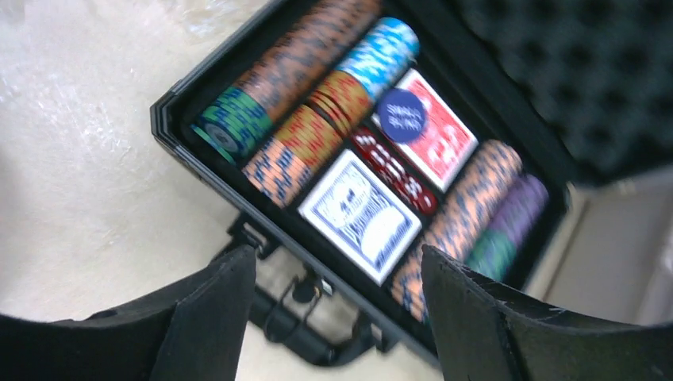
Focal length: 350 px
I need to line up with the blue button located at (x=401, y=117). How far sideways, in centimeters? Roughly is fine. Probably 5 centimeters right.
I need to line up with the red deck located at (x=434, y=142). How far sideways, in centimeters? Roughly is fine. Probably 8 centimeters right.
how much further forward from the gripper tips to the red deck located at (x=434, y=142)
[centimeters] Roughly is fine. 16 centimeters in the pointing direction.
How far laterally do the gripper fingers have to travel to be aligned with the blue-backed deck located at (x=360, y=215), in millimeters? Best guess: 16 millimeters right.
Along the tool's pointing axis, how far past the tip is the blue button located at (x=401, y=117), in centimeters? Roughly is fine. Around 17 centimeters to go.
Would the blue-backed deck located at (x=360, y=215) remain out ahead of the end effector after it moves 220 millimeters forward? No.
